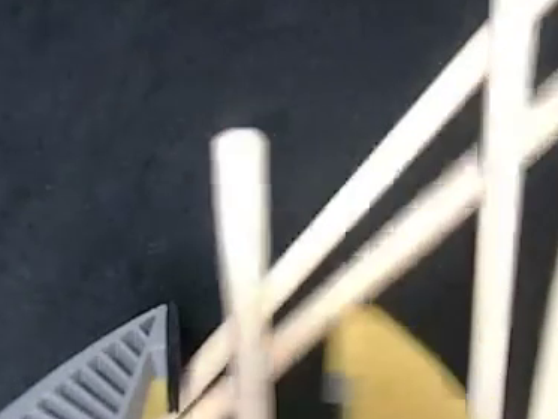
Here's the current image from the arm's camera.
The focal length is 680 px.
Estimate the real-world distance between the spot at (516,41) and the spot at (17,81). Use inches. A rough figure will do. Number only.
3
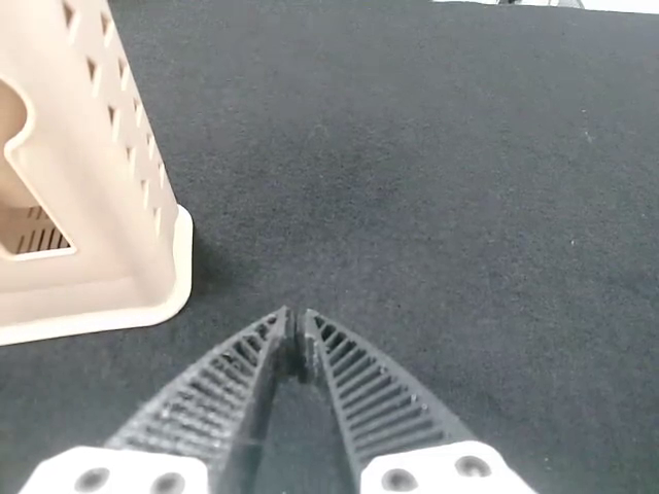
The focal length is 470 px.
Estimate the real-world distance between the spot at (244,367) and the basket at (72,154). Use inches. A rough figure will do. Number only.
3
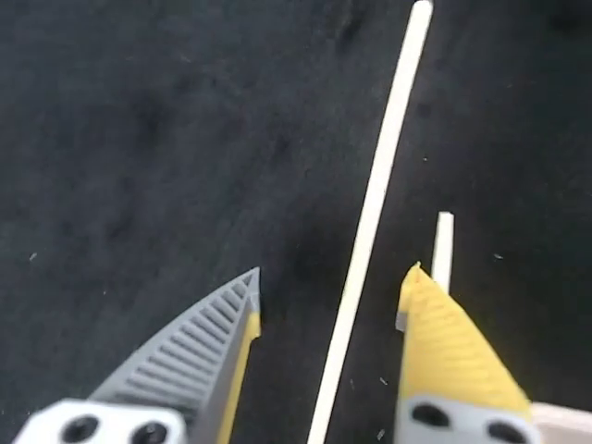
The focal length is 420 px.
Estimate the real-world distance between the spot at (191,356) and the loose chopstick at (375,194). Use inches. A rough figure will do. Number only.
3
